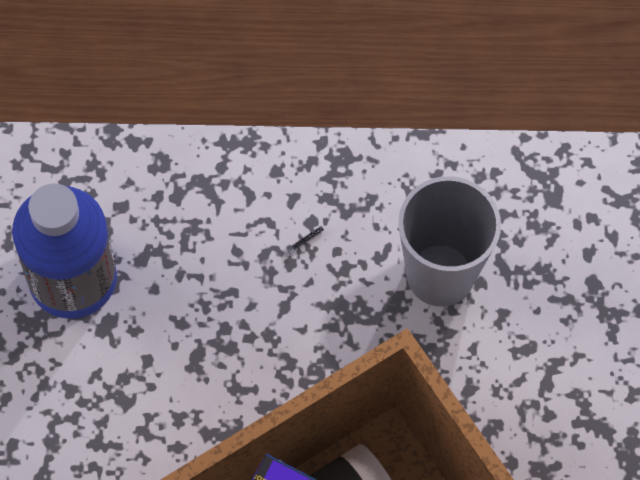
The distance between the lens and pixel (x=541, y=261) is 1.42 m.
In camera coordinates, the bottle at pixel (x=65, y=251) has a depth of 1.31 m.
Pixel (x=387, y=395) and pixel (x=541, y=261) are 0.16 m apart.
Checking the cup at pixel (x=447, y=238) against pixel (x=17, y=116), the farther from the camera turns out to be pixel (x=17, y=116).
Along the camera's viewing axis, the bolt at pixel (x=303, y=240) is 1.41 m out.
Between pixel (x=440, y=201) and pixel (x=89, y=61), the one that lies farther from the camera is pixel (x=89, y=61).
